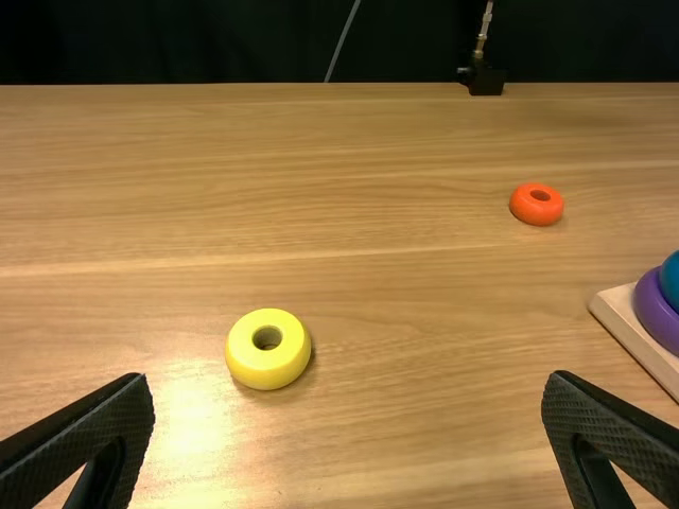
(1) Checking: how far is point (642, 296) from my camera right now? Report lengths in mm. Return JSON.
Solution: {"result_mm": 252}
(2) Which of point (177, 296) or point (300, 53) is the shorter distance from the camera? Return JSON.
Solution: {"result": "point (177, 296)"}
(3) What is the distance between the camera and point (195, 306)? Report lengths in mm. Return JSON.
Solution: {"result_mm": 271}
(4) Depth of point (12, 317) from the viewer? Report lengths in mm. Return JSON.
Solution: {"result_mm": 258}
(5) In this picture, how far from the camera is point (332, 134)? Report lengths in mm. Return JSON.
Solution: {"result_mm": 460}
